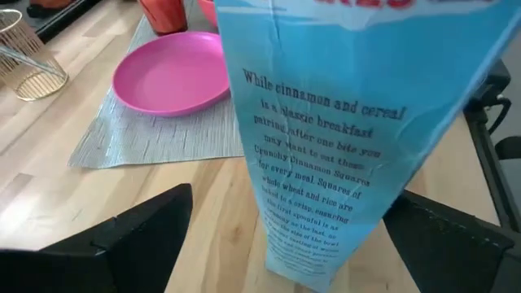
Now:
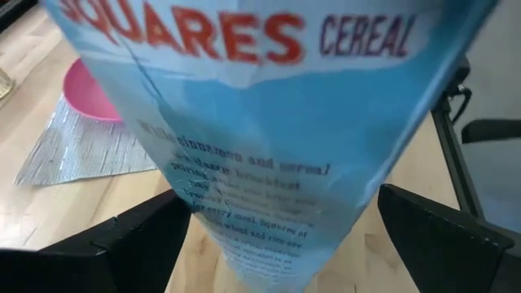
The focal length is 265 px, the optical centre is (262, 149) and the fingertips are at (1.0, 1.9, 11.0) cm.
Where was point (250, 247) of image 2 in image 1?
[301, 211]
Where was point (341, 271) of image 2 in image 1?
[373, 265]
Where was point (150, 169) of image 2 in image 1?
[187, 160]
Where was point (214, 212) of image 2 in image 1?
[276, 171]
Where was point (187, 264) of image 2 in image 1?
[221, 249]
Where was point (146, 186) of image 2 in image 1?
[184, 175]
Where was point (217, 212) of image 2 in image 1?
[280, 171]
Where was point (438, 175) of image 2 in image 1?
[475, 188]
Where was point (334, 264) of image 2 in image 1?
[366, 255]
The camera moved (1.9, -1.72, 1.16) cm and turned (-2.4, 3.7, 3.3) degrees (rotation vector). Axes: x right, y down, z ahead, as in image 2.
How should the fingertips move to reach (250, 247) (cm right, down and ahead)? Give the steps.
Match in image 1: (301, 211)
Lens distortion: small
Corrected for the turn = (301, 211) rotated by (2.4, -3.7, -3.3) degrees = (287, 197)
Disparity in y = 197 − 247 = -50 px
Pixels from centre = 197 − 149 = 48 px
Depth = (focal length × move down − pixels from centre × move ahead) ÷ disparity = (265 × (-1.72) − 48 × 1.16) ÷ (-50) = (-455.8 − 55.68) ÷ (-50) = -511.48 ÷ (-50) = 10.2 cm
Right of the camera = (x − centre x) × depth ÷ focal length = (250 − 262) × 10.2 ÷ 265 = -0.5 cm
Down from the camera = (y − centre y) × depth ÷ focal length = (247 − 149) × 10.2 ÷ 265 = 3.8 cm
Offset = (right, down, depth) − fingertips = (-0.5, 3.8, 10.2) − (1.0, 1.9, 11.0) = (-1.5, 1.9, -0.8) cm
Would closing now pinch that exact spot? maybe
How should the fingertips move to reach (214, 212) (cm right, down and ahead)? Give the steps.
Match in image 1: (276, 171)
Lens distortion: small
Corrected for the turn = (276, 171) rotated by (2.4, -3.7, -3.3) degrees = (260, 159)
Disparity in y = 159 − 212 = -53 px
Pixels from centre = 159 − 149 = 10 px
Depth = (focal length × move down − pixels from centre × move ahead) ÷ disparity = (265 × (-1.72) − 10 × 1.16) ÷ (-53) = (-455.8 − 11.6) ÷ (-53) = -467.4 ÷ (-53) = 8.8 cm
Right of the camera = (x − centre x) × depth ÷ focal length = (214 − 262) × 8.8 ÷ 265 = -1.6 cm
Down from the camera = (y − centre y) × depth ÷ focal length = (212 − 149) × 8.8 ÷ 265 = 2.1 cm
Offset = (right, down, depth) − fingertips = (-1.6, 2.1, 8.8) − (1.0, 1.9, 11.0) = (-2.6, 0.2, -2.2) cm
Would closing now pinch that exact spot? maybe
